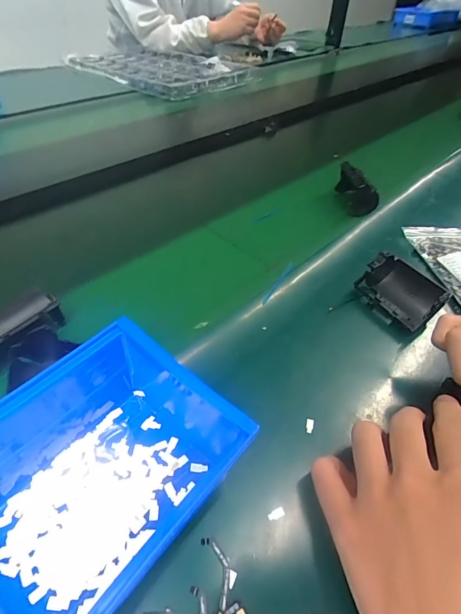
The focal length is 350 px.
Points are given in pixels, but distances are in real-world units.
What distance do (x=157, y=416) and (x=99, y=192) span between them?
355 millimetres

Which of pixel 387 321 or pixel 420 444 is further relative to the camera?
pixel 387 321

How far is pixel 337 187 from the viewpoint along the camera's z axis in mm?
515

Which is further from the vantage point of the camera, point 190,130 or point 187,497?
point 190,130

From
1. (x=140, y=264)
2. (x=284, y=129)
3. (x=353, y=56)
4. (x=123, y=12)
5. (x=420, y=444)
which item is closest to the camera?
(x=420, y=444)

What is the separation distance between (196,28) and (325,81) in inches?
15.98

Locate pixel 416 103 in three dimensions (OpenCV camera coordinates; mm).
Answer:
(584, -641, 1114)

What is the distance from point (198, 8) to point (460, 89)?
96.7 centimetres

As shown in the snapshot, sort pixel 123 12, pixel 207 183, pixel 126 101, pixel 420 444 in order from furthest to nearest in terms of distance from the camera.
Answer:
pixel 123 12 → pixel 126 101 → pixel 207 183 → pixel 420 444

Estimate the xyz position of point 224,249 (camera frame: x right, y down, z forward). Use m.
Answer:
(-0.007, -0.067, 0.411)

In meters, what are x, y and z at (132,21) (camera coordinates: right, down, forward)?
(-0.297, -0.862, 1.068)

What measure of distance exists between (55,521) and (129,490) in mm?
42

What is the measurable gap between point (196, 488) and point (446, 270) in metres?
0.34

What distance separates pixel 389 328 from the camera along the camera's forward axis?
13.31 inches

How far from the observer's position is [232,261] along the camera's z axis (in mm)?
399

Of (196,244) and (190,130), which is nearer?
(196,244)

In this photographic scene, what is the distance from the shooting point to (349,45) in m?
1.31

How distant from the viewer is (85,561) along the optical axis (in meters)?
0.19

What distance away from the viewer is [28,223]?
431 millimetres

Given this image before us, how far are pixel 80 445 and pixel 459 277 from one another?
0.39 metres

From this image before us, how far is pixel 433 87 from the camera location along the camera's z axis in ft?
3.71

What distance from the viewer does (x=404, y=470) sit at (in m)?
0.18

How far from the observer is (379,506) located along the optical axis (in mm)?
176
